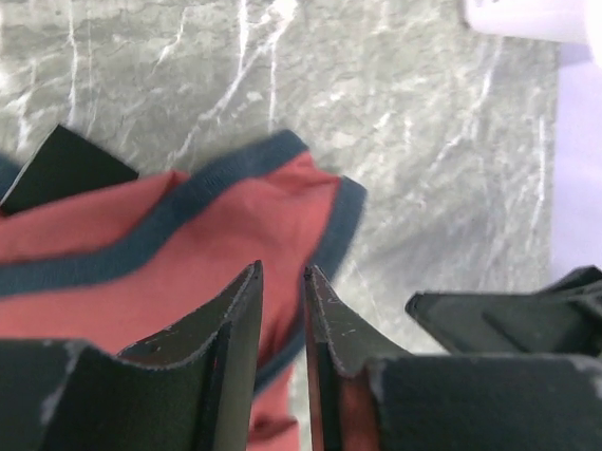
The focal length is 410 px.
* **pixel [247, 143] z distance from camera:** 0.221 m
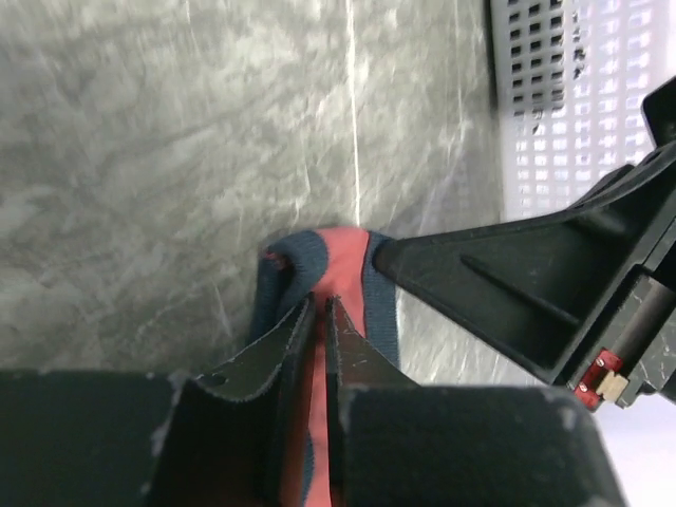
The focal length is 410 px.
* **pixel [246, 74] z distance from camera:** 0.128 m
